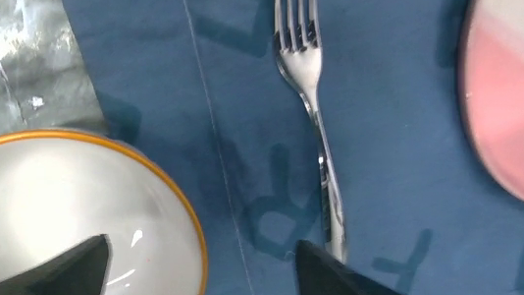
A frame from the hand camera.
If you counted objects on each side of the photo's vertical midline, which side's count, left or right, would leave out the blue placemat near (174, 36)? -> right
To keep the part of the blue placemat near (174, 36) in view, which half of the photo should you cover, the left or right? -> right
